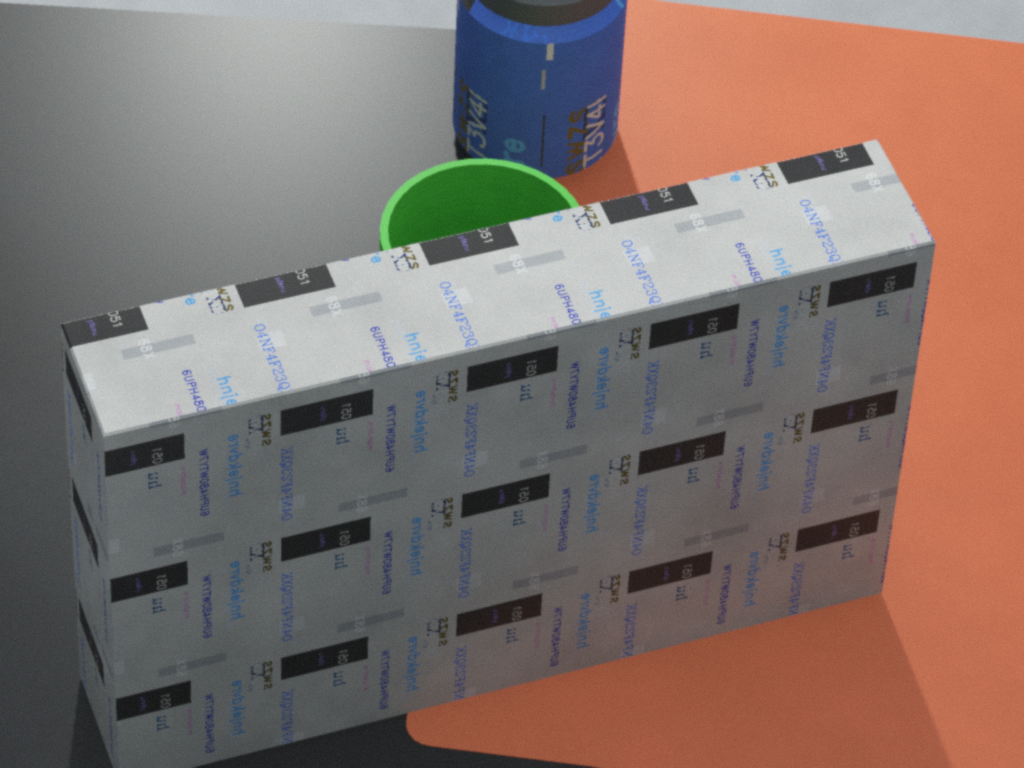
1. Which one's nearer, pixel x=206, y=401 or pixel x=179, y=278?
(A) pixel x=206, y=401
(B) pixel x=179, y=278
(A)
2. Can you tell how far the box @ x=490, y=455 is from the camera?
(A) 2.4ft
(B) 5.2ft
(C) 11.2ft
(B)
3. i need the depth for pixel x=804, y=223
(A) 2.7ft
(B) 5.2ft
(B)
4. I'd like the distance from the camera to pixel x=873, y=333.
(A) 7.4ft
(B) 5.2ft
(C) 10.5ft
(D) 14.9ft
(B)
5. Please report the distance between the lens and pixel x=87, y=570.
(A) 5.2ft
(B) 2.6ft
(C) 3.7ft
(A)
